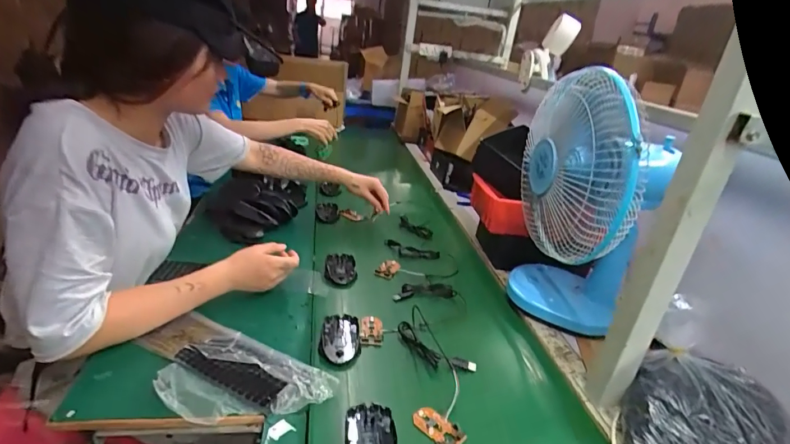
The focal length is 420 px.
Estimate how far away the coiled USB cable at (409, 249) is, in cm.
99.6
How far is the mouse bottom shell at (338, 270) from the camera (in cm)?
88.8
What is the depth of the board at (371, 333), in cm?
71.0
